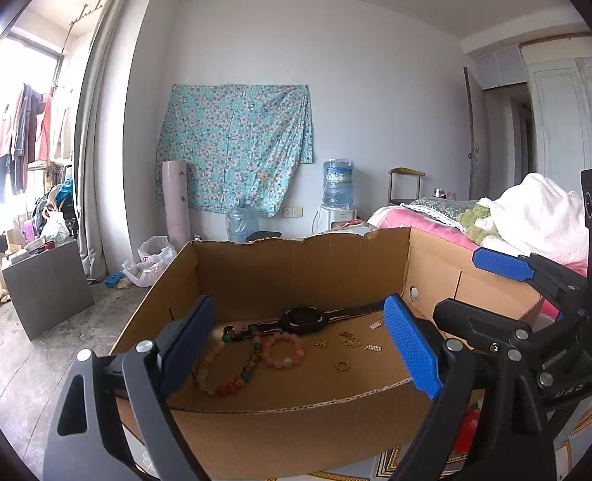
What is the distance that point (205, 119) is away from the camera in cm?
195.7

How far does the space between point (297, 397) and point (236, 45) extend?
270.7 cm

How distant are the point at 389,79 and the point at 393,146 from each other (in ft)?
2.558

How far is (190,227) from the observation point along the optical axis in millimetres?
2111

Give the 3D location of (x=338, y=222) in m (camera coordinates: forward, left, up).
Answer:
(2.158, -0.388, 0.168)

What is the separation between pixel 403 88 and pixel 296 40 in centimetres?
125.4

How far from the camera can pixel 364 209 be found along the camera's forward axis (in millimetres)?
2411

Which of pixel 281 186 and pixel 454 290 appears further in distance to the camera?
pixel 281 186

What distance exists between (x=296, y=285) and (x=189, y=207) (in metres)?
2.138

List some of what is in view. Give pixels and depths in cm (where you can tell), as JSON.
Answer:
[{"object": "pink bead bracelet", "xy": [283, 351]}, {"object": "black watch", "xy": [302, 320], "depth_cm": 32.2}, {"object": "grey cabinet", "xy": [46, 283]}, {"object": "plastic bag", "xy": [151, 256], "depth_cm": 154.0}, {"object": "open cardboard box", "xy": [298, 419]}, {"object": "gold ring", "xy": [341, 364]}]

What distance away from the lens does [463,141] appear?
2.219m

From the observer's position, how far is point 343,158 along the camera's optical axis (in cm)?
224.6

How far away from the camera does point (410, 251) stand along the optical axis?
36.2 centimetres

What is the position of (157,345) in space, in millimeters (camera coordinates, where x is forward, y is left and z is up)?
(82, 59, -45)

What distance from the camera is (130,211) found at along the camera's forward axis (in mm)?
1539

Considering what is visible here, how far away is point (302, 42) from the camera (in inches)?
72.15

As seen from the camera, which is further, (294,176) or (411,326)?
(294,176)
